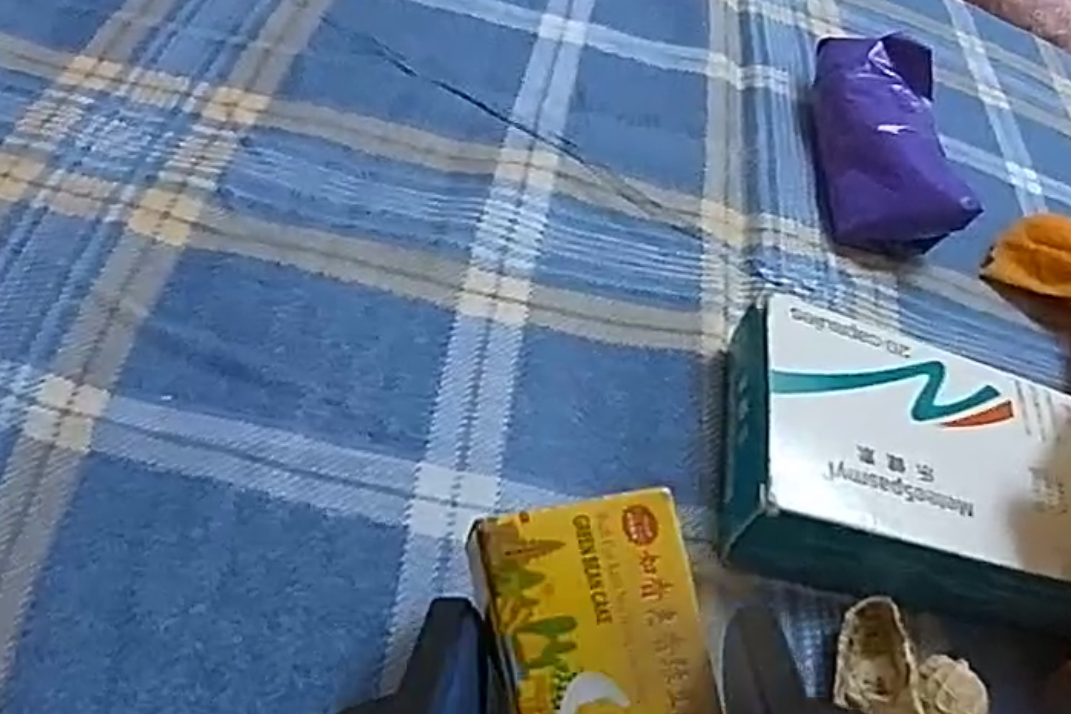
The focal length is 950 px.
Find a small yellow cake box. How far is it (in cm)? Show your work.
Location: (603, 653)
Edges: (512, 683), (706, 638)
Span in the image = sqrt((706 - 512)**2 + (683 - 638)**2) = 199 px
Physical span ~ 2.5 cm
Distance = focal length * physical span / span in the image = 950 * 2.5 / 199 = 11.9 cm
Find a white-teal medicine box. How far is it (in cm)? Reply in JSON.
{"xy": [875, 472], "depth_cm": 15.4}
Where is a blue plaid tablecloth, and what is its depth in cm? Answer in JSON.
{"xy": [94, 229], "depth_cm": 15.9}
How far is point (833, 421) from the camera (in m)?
0.158
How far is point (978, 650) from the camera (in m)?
0.161
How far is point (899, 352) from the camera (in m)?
0.175
